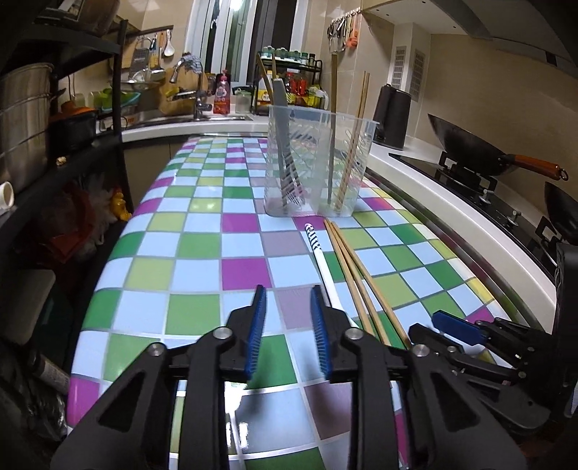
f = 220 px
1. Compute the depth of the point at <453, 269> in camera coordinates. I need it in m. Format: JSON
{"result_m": 0.253}
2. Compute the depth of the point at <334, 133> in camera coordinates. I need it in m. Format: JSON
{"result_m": 0.265}
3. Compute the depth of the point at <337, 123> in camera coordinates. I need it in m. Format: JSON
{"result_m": 0.257}
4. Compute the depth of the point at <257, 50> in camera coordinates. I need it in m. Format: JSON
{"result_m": 1.070}
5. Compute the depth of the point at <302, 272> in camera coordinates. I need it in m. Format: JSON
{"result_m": 0.230}
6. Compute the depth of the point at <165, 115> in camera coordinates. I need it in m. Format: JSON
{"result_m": 1.046}
